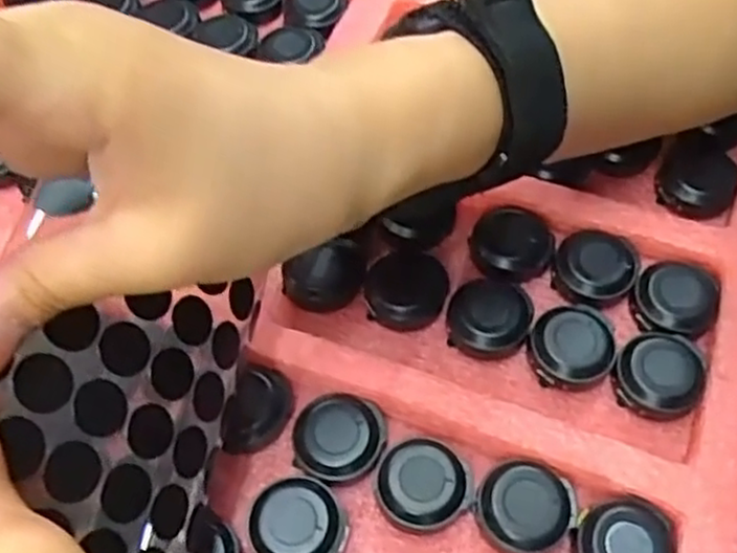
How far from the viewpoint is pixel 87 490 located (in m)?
0.178

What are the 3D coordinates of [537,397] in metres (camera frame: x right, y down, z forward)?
(0.059, 0.042, 0.267)

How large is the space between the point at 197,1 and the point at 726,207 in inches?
9.99

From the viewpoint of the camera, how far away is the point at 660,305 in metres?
0.272

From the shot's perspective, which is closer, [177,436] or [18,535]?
[18,535]

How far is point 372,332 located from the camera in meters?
0.282

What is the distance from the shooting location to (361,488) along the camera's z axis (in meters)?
0.251

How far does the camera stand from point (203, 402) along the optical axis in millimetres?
210

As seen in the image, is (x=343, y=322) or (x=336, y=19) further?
(x=336, y=19)

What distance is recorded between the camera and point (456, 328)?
27.5cm

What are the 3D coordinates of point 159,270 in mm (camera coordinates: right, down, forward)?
(-44, -1, 162)

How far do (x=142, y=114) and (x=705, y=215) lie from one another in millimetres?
238

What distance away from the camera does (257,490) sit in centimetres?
25.3

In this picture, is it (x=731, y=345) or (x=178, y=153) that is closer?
(x=178, y=153)

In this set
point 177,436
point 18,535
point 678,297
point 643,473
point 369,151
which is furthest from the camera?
point 678,297

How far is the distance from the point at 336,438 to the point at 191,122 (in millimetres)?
134

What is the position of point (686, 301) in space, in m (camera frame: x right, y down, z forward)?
(0.112, 0.009, 0.270)

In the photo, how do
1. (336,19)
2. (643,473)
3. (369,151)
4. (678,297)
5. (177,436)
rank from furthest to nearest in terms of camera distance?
1. (336,19)
2. (678,297)
3. (643,473)
4. (177,436)
5. (369,151)

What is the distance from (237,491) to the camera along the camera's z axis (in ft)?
0.832

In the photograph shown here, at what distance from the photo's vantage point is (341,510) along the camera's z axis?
249mm

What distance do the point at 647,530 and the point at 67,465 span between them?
167 millimetres

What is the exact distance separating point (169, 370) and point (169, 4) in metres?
0.223

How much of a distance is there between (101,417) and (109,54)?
0.089 metres
